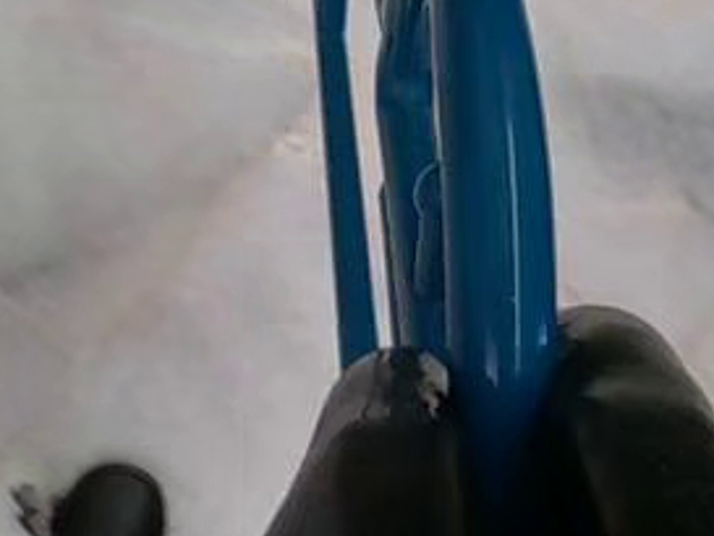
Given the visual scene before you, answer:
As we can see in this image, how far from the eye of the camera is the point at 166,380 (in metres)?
0.654

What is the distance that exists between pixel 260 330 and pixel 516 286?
59.0 centimetres

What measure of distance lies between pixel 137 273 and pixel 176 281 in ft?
0.080

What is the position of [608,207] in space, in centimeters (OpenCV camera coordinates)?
(16.1, -3.7, 69.7)

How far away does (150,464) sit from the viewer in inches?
25.64

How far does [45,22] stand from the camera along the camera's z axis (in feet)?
2.151

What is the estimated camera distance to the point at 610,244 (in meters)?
0.697

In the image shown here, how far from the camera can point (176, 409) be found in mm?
654

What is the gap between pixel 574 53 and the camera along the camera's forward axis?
0.697 metres

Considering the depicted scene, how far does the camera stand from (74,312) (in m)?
0.649

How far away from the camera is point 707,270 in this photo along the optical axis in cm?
70.5

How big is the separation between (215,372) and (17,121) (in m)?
0.195

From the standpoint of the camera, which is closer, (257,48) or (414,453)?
(414,453)

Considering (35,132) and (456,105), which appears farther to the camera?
(35,132)

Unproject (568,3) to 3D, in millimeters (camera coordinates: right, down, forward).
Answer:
(134, -166, 697)

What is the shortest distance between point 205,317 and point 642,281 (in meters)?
0.283

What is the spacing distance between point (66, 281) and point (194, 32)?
0.172 meters

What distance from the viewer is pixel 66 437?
64.5 centimetres

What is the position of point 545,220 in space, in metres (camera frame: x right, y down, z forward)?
(0.014, -0.003, 0.080)
